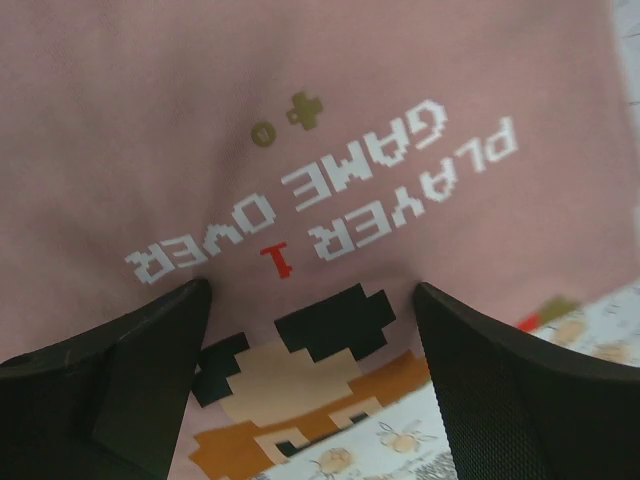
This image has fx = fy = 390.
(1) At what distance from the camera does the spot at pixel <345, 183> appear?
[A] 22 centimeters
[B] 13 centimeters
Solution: [B]
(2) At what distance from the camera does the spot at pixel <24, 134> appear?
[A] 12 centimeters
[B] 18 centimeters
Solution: [A]
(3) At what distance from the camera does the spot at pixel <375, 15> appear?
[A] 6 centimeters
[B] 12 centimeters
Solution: [B]
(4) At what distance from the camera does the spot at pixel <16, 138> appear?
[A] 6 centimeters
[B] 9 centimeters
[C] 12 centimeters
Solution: [C]
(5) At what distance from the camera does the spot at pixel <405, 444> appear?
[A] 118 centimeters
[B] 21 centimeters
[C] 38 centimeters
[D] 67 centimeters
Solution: [B]
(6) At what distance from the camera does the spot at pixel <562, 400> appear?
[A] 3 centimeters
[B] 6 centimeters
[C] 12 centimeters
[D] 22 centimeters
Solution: [B]
